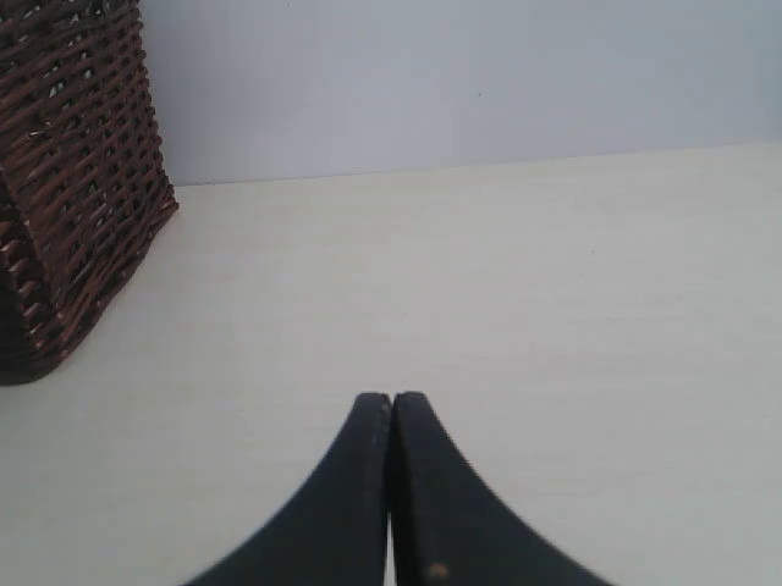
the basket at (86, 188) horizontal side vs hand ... left
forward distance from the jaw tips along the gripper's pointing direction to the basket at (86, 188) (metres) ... 0.35
